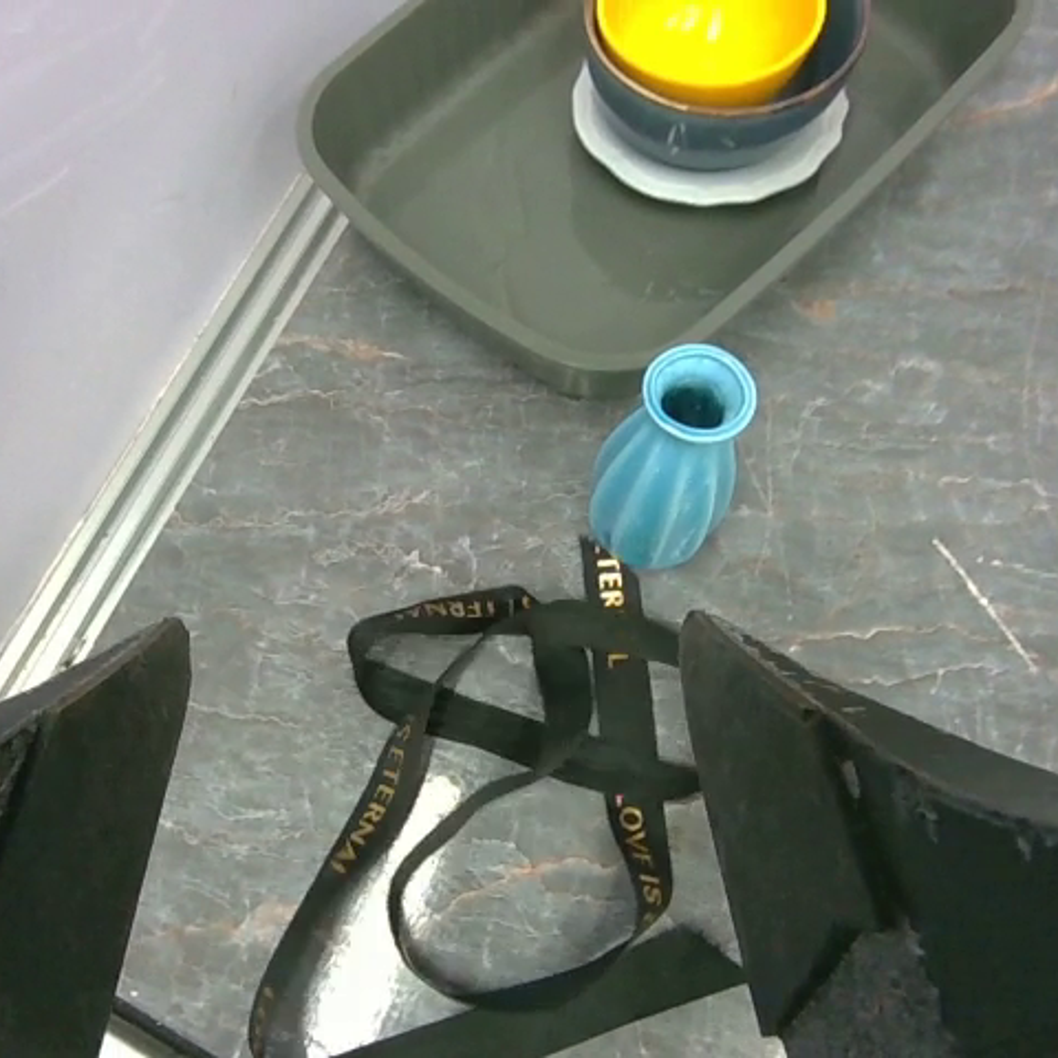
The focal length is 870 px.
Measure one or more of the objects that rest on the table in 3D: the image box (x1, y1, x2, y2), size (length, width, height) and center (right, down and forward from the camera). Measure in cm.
1. blue vase: [589, 344, 758, 569], [5.0, 4.7, 12.6], [5.2, -1.8, 36.1] cm

